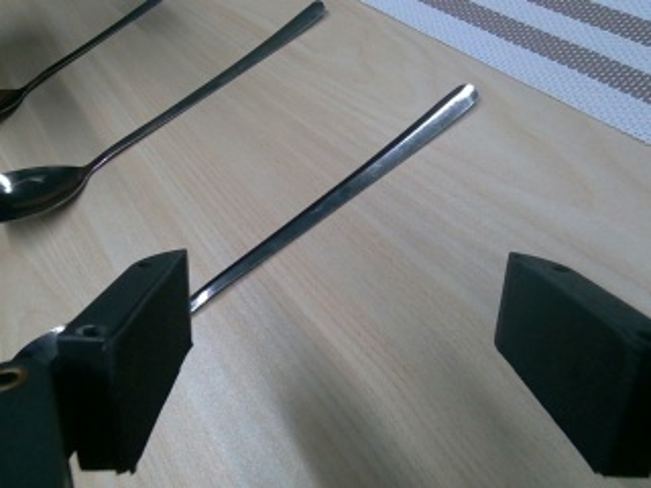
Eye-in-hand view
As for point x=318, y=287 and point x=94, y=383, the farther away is point x=318, y=287.
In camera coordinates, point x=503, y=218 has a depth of 14.0cm.
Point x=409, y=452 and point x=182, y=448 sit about 6.4cm from each other.
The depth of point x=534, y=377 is 8.6cm.
